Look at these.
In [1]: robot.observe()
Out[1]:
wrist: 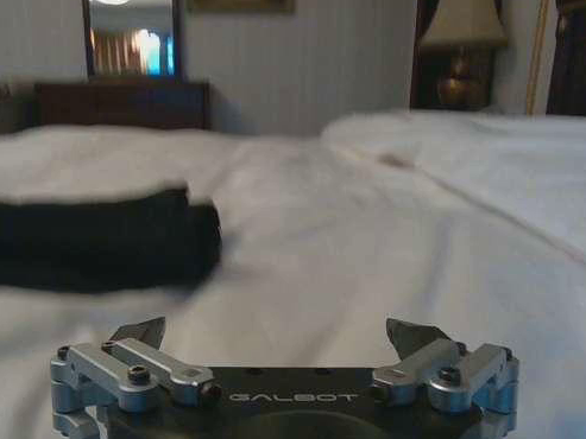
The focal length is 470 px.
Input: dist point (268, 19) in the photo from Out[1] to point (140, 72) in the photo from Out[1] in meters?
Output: 1.04
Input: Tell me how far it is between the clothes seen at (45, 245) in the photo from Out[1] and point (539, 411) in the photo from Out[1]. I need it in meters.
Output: 0.32
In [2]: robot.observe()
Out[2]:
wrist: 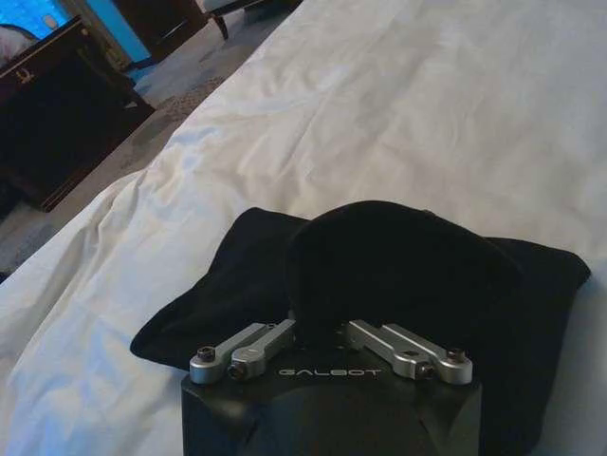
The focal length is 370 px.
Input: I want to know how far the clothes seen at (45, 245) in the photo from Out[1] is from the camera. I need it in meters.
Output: 0.32
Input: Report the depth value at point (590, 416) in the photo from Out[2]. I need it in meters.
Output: 0.18
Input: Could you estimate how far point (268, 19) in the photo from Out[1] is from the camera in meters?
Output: 3.49
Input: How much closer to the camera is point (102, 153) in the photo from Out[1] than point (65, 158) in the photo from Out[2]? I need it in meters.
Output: 1.86
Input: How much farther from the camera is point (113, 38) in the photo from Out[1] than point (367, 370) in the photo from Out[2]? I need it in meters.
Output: 3.22
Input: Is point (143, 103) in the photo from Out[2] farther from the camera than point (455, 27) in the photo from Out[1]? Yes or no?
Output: Yes
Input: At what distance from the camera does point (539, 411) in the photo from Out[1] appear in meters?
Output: 0.23
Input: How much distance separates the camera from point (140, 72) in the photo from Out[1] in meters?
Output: 3.43
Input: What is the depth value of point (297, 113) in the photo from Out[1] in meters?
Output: 3.68
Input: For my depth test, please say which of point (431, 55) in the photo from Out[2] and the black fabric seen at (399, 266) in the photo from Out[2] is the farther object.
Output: point (431, 55) in the photo from Out[2]
